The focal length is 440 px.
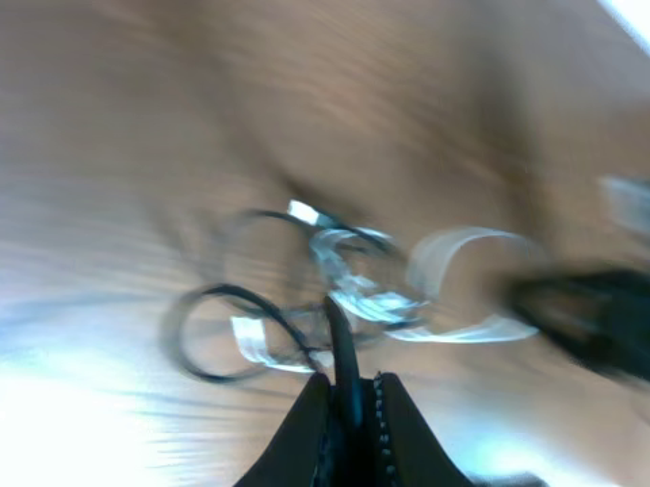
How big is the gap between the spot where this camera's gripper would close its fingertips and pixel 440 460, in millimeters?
38

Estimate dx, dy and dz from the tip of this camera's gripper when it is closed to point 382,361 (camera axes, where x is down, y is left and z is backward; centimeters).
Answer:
(9.1, -5.5, -36.5)

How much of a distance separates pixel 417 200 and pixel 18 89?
1.152 ft

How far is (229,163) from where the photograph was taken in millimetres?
363

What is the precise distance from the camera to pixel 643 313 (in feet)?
0.765

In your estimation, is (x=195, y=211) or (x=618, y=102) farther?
(x=618, y=102)

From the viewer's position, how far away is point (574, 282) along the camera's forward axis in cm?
27.4

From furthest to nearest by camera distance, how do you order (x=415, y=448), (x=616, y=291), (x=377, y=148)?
(x=377, y=148)
(x=616, y=291)
(x=415, y=448)

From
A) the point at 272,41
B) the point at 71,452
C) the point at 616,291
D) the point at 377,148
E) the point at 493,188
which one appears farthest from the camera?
the point at 493,188

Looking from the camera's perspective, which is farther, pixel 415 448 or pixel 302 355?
pixel 302 355

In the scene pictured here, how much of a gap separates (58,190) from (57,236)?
31 mm

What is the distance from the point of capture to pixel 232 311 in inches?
14.62

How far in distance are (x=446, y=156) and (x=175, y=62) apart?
0.297 metres

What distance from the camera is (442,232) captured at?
497 mm

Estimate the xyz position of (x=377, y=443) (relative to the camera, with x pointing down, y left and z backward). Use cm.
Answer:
(3.2, -0.8, -7.0)

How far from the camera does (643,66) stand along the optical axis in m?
0.745

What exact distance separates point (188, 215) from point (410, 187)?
234 millimetres

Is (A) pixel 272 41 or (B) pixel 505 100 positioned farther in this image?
(B) pixel 505 100

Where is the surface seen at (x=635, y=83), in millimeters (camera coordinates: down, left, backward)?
(-283, -548, -733)

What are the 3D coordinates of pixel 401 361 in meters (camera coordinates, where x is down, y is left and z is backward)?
(0.129, -0.084, -0.474)

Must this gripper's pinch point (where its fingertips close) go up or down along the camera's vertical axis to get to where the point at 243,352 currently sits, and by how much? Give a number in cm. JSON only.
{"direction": "down", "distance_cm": 5.9}

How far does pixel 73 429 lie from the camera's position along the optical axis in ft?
1.037

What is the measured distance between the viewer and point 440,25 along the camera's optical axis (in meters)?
0.479

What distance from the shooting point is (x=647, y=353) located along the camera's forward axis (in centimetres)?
22.7

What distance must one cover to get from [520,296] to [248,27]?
0.300 m

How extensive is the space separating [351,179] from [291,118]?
81 mm

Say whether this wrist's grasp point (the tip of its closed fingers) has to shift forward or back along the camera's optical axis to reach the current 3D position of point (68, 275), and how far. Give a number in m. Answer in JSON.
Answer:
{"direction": "forward", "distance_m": 0.215}
